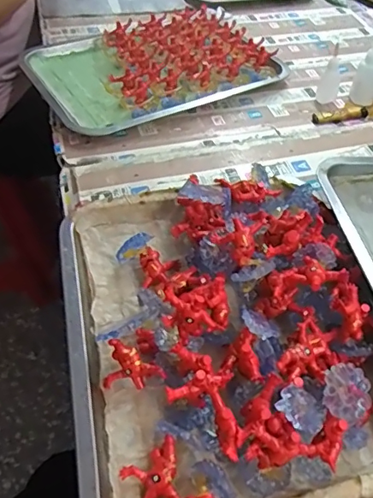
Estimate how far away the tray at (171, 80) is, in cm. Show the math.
Edge pixels: (49, 107), (262, 41)
Actual size ≈ 33.2 cm
Size in the image = √((262 - 49)² + (107 - 41)²) = 223 px
Focal length ≈ 500 px
Depth = focal length × actual size / size in the image = 500 × 33.2 / 223 = 74.4 cm
